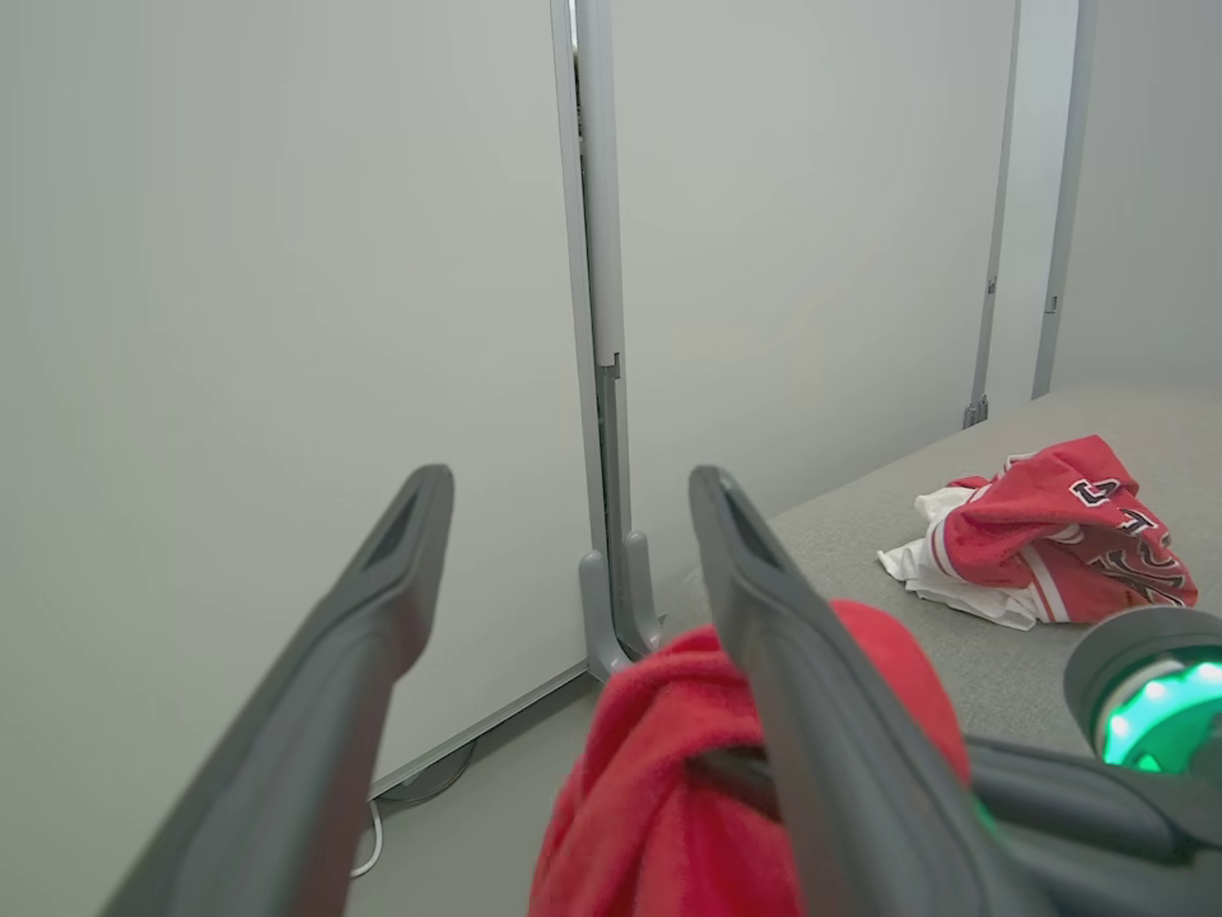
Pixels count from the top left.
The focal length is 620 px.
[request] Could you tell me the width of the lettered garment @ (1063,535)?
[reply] roughly 120 millimetres
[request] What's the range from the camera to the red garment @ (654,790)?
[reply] roughly 88 millimetres
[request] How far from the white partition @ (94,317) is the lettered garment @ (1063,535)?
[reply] roughly 725 millimetres
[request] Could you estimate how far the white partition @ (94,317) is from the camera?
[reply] roughly 470 millimetres
